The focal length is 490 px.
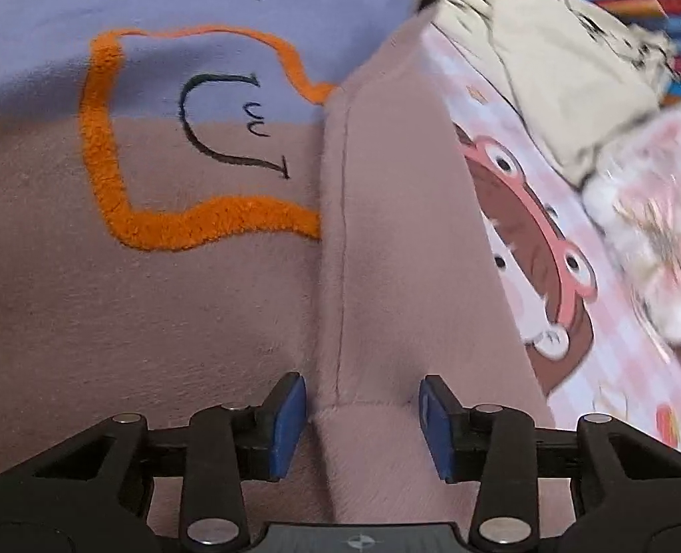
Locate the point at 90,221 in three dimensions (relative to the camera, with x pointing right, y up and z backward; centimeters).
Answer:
(-8.7, 1.9, -15.6)

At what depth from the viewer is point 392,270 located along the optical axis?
0.575 feet

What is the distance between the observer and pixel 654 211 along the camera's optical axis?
32.6cm

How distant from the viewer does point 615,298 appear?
1.088 ft

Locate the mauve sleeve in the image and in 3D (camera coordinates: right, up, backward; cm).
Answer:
(380, 224), at (1.6, 2.1, -19.8)

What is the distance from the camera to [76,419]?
124 mm

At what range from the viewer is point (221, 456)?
7.8cm

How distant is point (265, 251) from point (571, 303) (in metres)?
0.21

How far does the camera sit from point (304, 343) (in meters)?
0.17

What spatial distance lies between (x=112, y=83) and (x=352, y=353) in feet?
0.49

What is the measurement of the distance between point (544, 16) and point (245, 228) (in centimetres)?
39.5

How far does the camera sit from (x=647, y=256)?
333mm

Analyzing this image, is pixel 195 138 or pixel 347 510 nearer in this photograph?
pixel 347 510

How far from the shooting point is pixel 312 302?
0.18m

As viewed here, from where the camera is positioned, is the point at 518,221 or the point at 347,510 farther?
the point at 518,221

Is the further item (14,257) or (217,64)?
(217,64)

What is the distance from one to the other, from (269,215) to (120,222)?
2.38 inches

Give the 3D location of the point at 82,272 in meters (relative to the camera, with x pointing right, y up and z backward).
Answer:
(-0.084, 0.001, -0.147)
